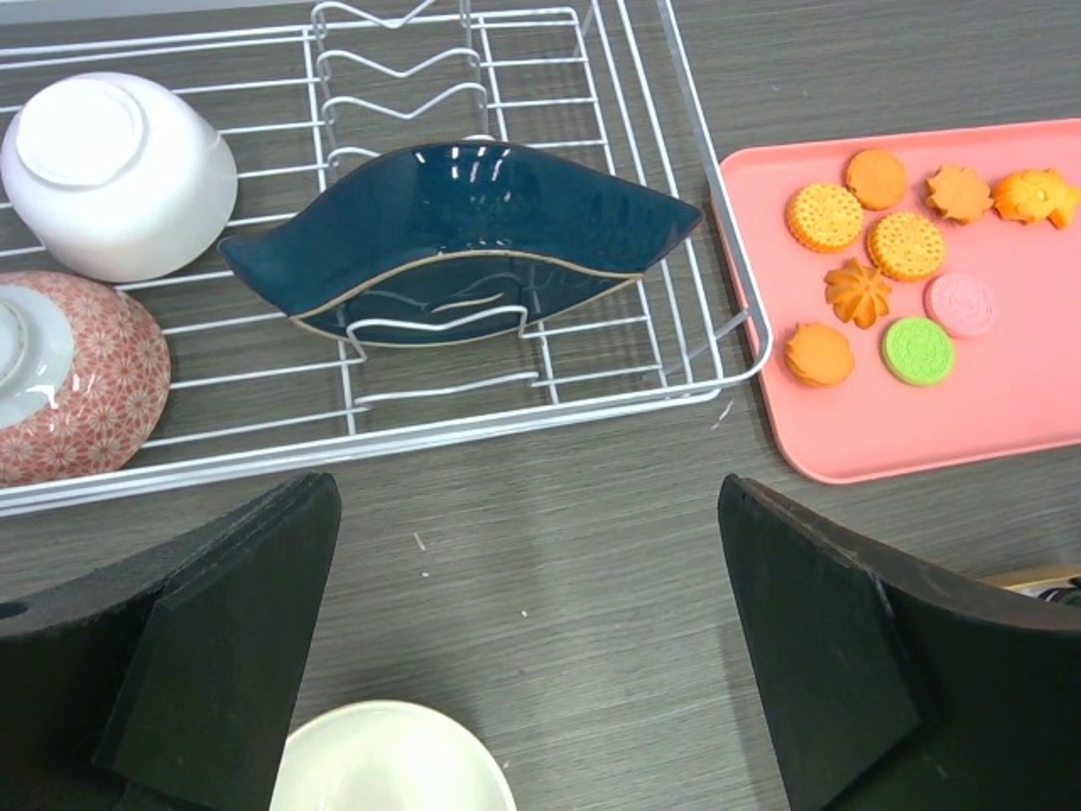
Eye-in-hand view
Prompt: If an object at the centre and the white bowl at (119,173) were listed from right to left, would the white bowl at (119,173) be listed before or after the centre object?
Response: after

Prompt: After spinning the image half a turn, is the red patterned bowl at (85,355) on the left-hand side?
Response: no

